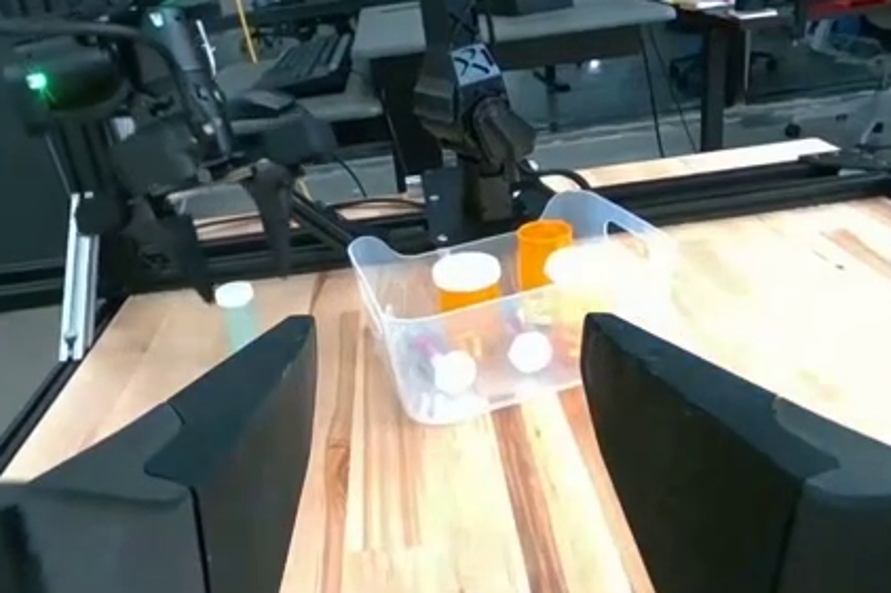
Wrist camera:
the white round cap at 467,273 sideways distance from gripper	right: 3.7 cm
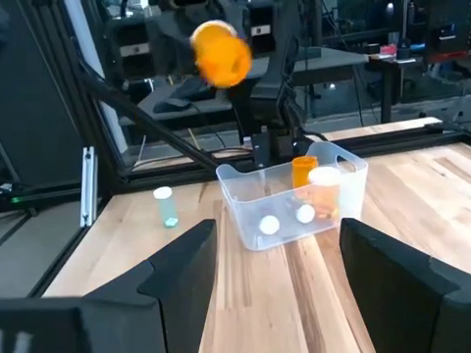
the white round cap at 326,176 sideways distance from gripper	right: 8.9 cm
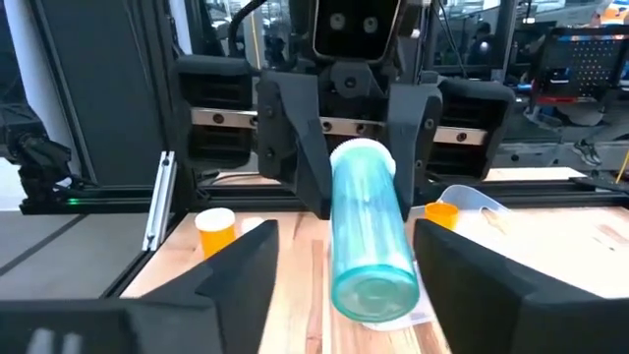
the white round cap at 214,219 sideways distance from gripper	left: 13.7 cm
